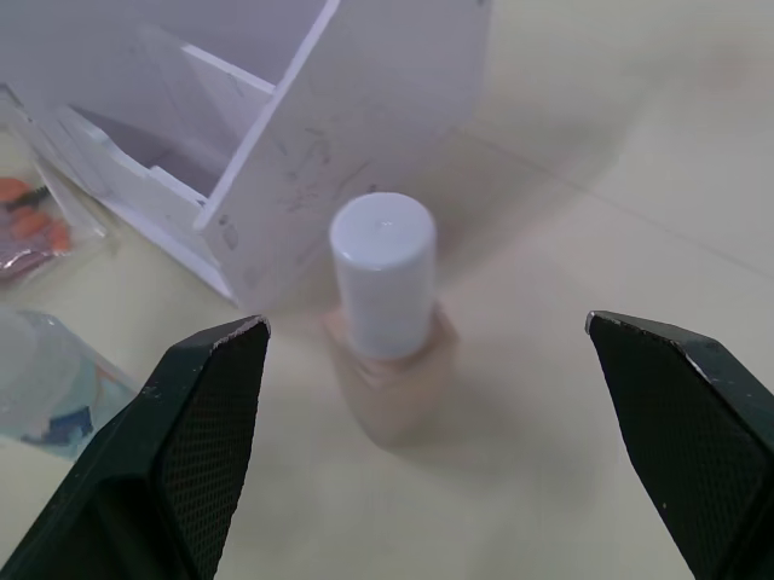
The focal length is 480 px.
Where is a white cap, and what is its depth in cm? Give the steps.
Position in the image: (382, 232)
Edge pixels: (338, 276), (433, 276)
Size in pixels = 433 - 338 = 95 px
True size: about 2.3 cm
Depth = focal length * true size / size in pixels = 480 * 2.3 / 95 = 11.6 cm
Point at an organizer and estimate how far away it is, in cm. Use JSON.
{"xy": [224, 123], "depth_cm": 23.4}
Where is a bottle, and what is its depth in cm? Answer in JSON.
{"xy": [61, 392], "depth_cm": 12.4}
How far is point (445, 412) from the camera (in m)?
0.186
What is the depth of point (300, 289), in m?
0.221
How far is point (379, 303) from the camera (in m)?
0.116
